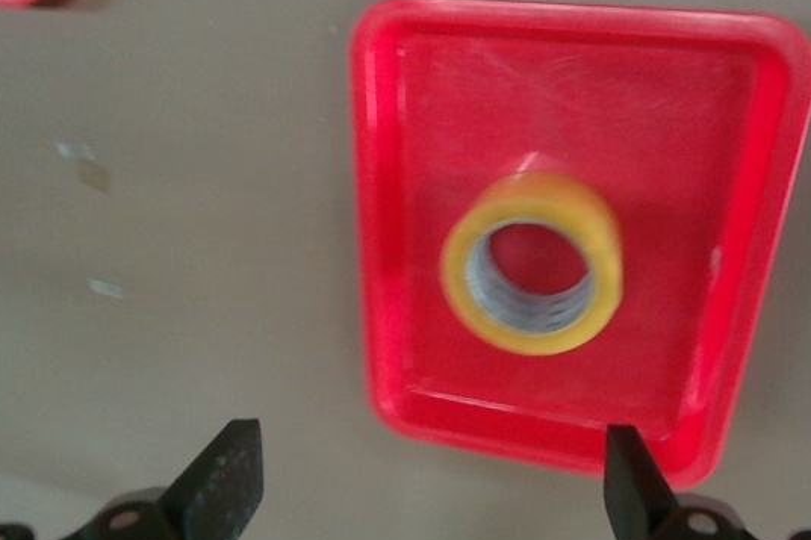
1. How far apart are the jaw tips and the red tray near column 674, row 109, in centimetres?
26.5 centimetres
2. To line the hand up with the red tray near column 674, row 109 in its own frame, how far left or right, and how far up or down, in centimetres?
right 13.2 centimetres, up 10.7 centimetres
